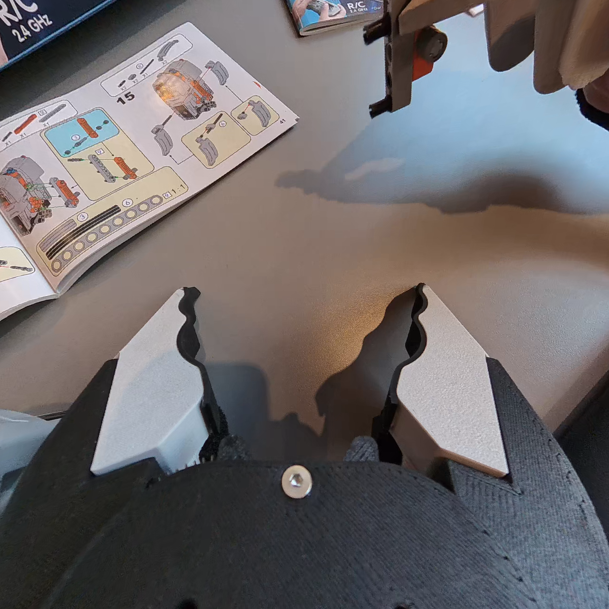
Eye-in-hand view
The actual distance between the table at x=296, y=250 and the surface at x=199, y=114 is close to 4.8 inches.
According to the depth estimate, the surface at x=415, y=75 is 3.8 inches from the camera.
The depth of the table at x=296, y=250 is 6.0 inches.
